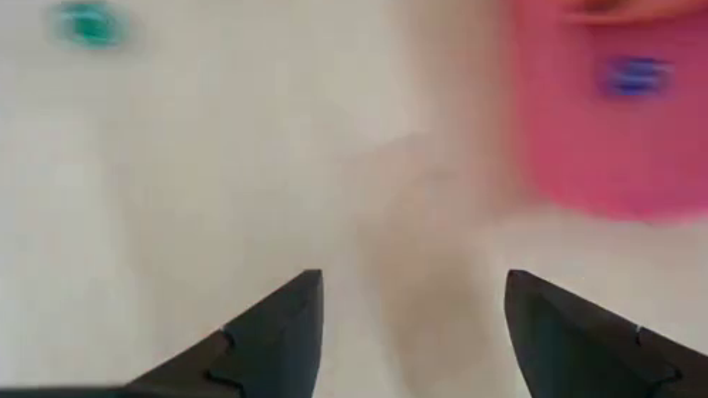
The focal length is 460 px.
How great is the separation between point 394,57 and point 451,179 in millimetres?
59

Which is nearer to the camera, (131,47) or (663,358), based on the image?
(663,358)

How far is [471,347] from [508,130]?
97 mm

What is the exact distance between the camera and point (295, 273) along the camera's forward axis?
7.75 inches

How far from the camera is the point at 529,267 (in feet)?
0.657

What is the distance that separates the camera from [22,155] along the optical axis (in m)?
0.196

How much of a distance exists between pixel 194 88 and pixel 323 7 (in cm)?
6.5

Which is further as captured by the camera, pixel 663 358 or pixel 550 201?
pixel 550 201

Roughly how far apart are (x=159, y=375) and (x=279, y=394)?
0.019m

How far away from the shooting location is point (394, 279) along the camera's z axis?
197 mm

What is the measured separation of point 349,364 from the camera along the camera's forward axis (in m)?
0.195

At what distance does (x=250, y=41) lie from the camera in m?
0.201

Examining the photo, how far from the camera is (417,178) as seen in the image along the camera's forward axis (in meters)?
0.200

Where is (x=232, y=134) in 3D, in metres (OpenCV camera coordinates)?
(-0.051, -0.027, 0.199)

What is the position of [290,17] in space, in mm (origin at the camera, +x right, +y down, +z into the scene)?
(-27, -78, 202)

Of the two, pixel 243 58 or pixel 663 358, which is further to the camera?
pixel 243 58

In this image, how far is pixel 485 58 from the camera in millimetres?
203

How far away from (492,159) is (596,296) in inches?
3.03

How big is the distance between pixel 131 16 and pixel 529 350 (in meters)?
0.200

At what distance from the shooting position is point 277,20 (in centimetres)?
20.2

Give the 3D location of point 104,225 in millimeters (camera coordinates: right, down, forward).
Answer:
(-103, 11, 195)
